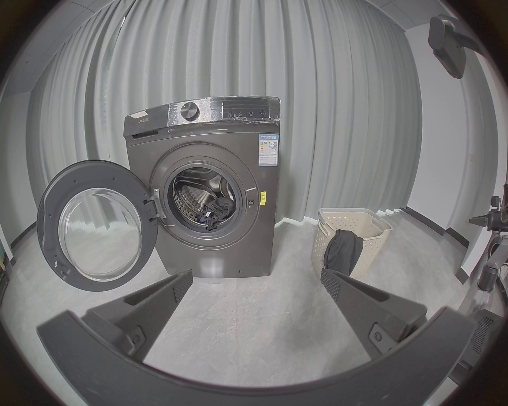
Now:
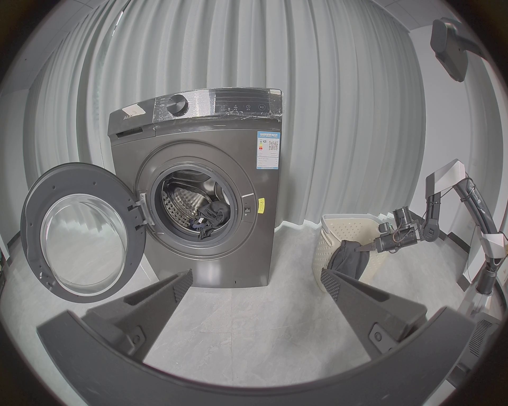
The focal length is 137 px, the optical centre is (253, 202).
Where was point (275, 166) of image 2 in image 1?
[275, 164]
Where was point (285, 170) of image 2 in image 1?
[284, 168]
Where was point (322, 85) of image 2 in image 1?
[318, 87]
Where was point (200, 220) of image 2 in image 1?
[207, 214]
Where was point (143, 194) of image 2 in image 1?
[156, 190]
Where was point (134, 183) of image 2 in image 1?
[149, 179]
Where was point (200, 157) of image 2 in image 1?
[209, 157]
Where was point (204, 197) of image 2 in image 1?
[210, 194]
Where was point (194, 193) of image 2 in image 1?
[201, 191]
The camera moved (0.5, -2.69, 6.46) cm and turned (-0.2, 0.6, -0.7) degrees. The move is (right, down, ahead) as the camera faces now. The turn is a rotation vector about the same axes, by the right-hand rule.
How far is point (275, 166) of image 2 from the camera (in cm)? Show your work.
Same point in image 1: (275, 164)
Lens distortion: small
With the camera's turn undone = (275, 164) rotated by (0.2, -0.6, 0.7) degrees = (274, 164)
Parallax in y = 164 - 166 = -2 px, too small to triangulate
Depth by eye ≈ 40.9 cm
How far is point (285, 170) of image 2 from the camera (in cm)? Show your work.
Same point in image 1: (284, 168)
Lens distortion: small
With the camera's turn undone = (284, 168) rotated by (0.2, -0.6, 0.7) degrees = (283, 168)
Parallax in x = 283 - 285 = -2 px, too small to triangulate
Depth by eye ≈ 101.5 cm
